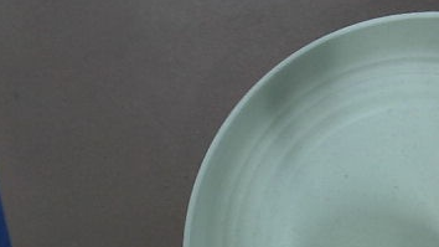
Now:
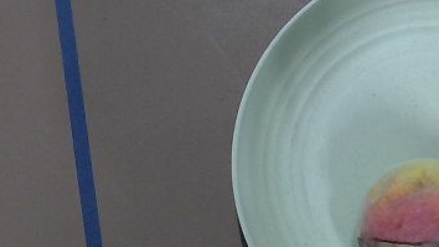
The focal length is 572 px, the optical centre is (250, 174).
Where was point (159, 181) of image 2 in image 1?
out of view
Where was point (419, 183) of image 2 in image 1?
out of view
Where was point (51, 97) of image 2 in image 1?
out of view
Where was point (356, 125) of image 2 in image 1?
[327, 213]
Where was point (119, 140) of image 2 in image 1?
[48, 244]
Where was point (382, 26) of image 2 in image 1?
[350, 94]
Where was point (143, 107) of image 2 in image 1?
[73, 202]
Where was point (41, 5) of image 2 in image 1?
out of view
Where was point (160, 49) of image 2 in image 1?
[88, 131]
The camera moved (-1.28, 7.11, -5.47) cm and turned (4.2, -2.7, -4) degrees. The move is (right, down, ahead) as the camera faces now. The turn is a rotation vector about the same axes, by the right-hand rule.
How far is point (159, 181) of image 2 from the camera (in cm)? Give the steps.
Same point in image 1: out of view, so can't triangulate
Depth ≈ 34.6 cm
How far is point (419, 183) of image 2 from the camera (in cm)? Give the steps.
Same point in image 1: out of view, so can't triangulate
Depth ≈ 26.8 cm
